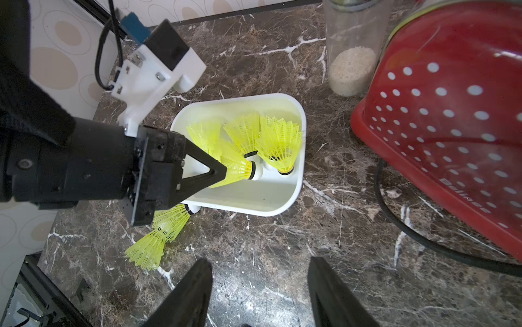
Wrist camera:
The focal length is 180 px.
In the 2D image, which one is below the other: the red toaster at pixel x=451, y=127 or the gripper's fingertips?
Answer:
the gripper's fingertips
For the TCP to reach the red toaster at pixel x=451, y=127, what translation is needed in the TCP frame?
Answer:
right by 13.5 centimeters, up by 5.0 centimeters and forward by 6.5 centimeters
